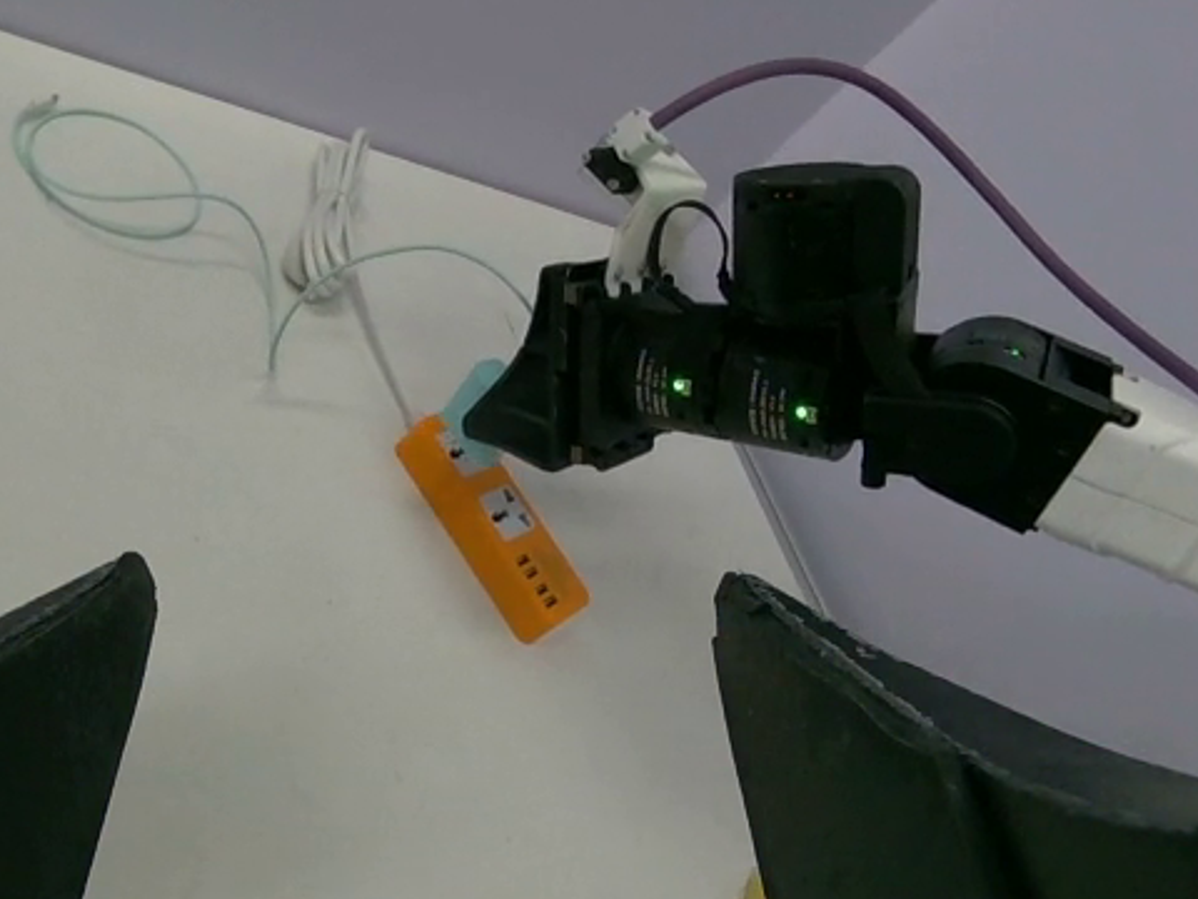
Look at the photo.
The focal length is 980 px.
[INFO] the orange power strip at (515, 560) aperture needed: 53 mm
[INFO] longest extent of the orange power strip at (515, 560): 154 mm
